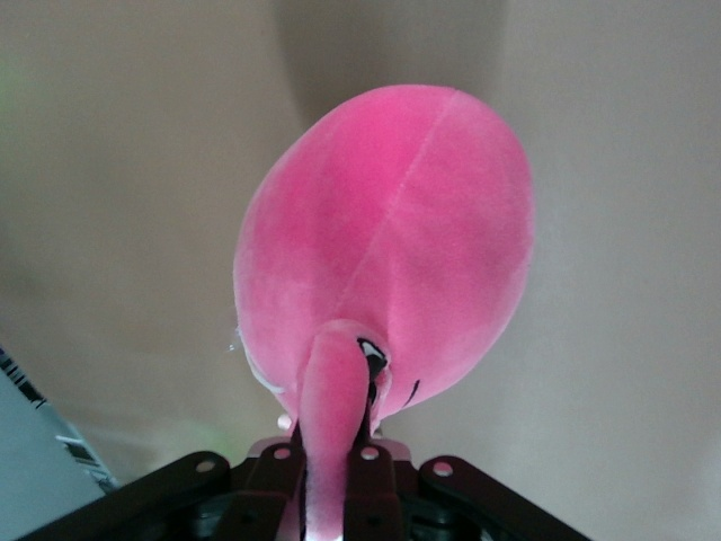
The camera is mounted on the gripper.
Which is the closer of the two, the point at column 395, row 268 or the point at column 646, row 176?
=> The point at column 395, row 268
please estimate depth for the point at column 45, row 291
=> 61.0 centimetres
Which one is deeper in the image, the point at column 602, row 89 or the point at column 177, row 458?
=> The point at column 177, row 458
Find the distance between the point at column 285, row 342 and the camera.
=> 17.0 centimetres
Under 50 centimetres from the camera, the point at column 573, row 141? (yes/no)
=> Yes
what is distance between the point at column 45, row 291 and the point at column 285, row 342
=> 60.6 centimetres
